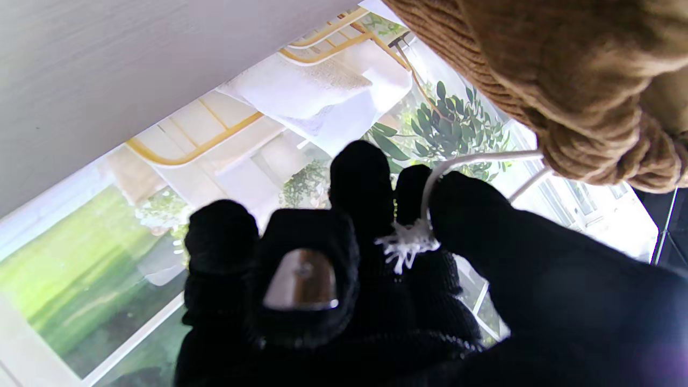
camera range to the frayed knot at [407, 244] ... 10.2cm
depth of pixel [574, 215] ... 89.3cm
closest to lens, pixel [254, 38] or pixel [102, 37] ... Pixel [102, 37]
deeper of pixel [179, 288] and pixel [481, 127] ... Pixel [481, 127]
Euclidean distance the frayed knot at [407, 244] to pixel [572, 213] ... 103.2cm
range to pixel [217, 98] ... 46.8cm
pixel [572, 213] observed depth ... 89.4cm
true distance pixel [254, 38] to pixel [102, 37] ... 21.5cm
